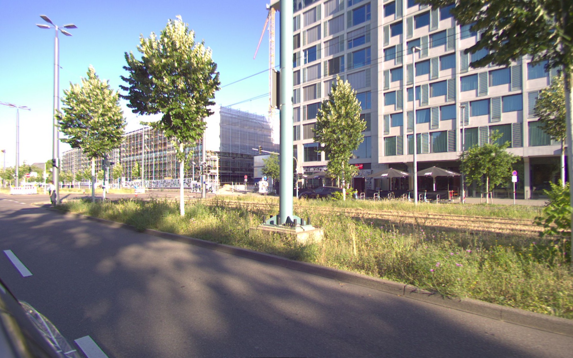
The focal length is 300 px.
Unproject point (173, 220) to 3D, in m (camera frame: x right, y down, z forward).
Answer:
(-3.54, 1.33, 9.72)

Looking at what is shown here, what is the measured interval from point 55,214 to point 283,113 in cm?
1505

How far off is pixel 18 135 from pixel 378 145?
1995 inches

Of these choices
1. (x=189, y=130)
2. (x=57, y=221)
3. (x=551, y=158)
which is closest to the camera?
(x=189, y=130)

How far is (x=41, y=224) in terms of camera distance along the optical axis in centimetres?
1149

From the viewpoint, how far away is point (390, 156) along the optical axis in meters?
37.9

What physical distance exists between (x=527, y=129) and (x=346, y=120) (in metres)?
22.4

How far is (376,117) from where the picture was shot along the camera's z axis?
4115 centimetres

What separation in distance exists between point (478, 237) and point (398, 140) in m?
32.9

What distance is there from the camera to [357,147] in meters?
18.4

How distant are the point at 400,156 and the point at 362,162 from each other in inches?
249

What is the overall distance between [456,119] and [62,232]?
3595 cm

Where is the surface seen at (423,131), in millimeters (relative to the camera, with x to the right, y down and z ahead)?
(16690, -5331, 35125)

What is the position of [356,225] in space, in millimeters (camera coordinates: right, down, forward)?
(1998, 1243, 7955)

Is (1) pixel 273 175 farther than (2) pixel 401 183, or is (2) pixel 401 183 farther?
(1) pixel 273 175

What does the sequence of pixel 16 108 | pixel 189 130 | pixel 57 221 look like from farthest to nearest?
pixel 16 108
pixel 57 221
pixel 189 130

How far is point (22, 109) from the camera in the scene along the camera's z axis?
139 ft

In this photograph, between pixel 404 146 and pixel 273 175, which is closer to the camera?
pixel 404 146

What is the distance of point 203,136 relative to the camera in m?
10.9

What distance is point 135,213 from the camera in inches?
409

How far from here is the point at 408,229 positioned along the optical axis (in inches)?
291

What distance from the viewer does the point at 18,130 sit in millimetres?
42256

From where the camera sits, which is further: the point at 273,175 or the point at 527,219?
the point at 273,175
